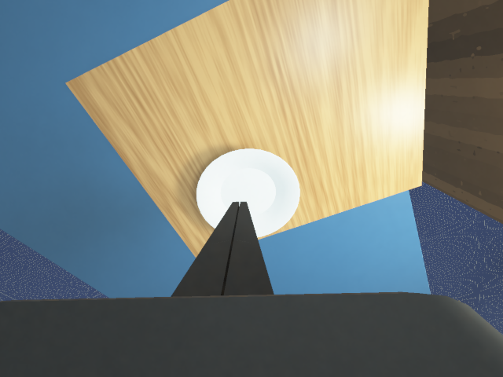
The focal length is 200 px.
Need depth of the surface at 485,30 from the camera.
Approximately 363 millimeters.
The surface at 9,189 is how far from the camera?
Approximately 297 millimeters.
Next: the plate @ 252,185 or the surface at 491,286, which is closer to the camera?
The plate @ 252,185.
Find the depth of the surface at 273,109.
Approximately 263 millimeters.
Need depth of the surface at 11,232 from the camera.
Approximately 334 millimeters.
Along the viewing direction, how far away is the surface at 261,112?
Approximately 264 millimeters.
